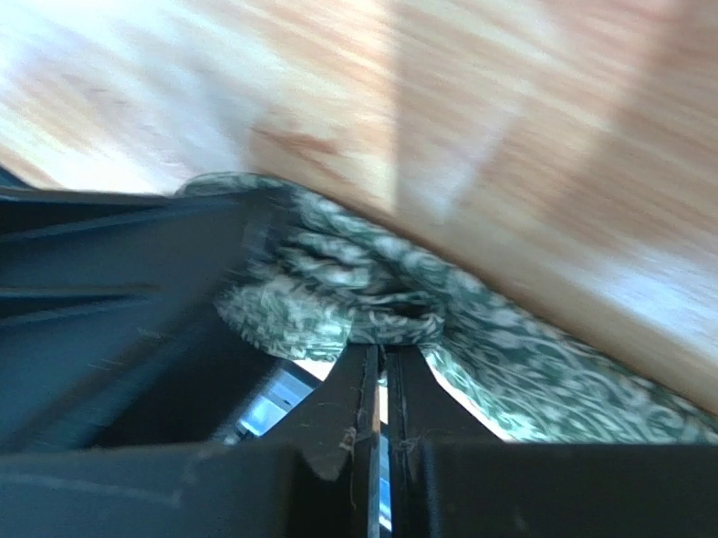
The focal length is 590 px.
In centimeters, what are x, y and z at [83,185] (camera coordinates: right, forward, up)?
(-12.9, 28.3, 3.9)

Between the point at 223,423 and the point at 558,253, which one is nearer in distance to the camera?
the point at 558,253

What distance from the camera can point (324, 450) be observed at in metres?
0.075

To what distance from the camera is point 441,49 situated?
0.261 ft

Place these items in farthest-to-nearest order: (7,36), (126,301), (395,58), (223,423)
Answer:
(7,36), (223,423), (126,301), (395,58)

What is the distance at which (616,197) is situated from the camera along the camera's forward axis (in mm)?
80

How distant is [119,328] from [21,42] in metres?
0.112

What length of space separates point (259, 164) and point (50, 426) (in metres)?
0.072

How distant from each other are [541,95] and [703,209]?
25mm

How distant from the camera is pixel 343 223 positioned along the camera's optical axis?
133 millimetres

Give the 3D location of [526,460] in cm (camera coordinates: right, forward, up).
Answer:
(1.0, 3.3, -1.1)

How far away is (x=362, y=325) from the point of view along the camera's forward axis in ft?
0.415

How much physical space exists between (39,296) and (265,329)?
49 mm

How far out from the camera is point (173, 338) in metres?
0.121

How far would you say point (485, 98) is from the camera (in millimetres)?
81

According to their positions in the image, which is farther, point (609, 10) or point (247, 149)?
point (247, 149)

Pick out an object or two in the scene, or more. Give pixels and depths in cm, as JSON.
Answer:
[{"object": "green patterned cloth", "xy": [343, 290], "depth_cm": 13.0}]

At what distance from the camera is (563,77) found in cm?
7.0
